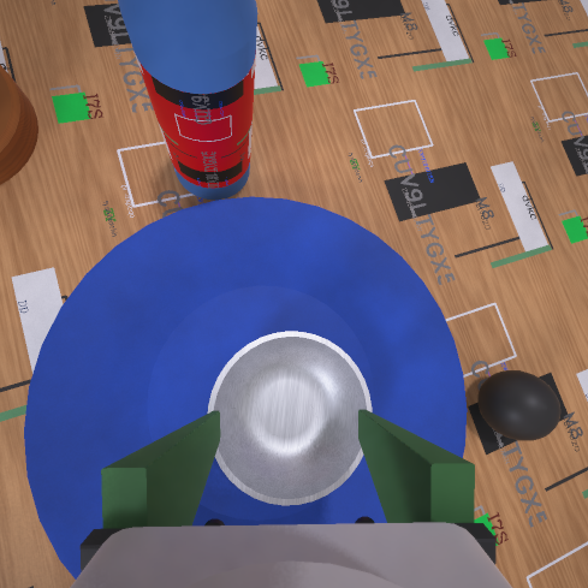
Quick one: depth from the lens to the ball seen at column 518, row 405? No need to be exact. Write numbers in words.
Seven inches
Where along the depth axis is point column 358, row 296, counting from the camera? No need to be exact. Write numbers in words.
Eight inches
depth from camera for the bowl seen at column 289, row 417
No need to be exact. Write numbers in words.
Seven inches
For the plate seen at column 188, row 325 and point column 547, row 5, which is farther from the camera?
Point column 547, row 5
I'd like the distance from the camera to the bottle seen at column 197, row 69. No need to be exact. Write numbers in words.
Five inches
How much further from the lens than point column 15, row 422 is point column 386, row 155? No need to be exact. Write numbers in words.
Three inches
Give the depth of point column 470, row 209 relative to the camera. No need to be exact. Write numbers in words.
Ten inches
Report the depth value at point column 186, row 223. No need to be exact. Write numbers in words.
Seven inches
